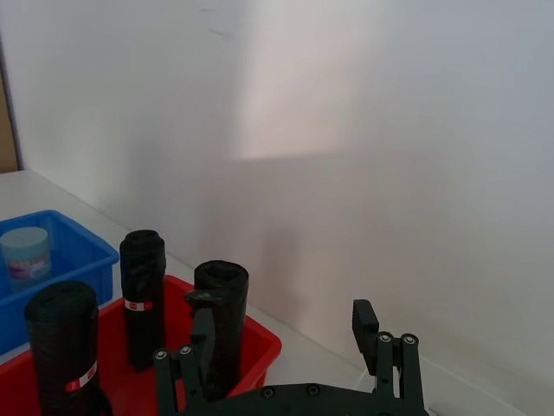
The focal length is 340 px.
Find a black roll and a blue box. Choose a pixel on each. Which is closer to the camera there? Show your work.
Black roll: pixel (143, 247), depth: about 32.0 cm
Blue box: pixel (81, 256), depth: about 48.1 cm
Depths: 32.0 < 48.1
Answer: black roll
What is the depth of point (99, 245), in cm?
45.2
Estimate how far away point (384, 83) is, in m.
0.321
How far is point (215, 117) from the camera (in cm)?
44.9
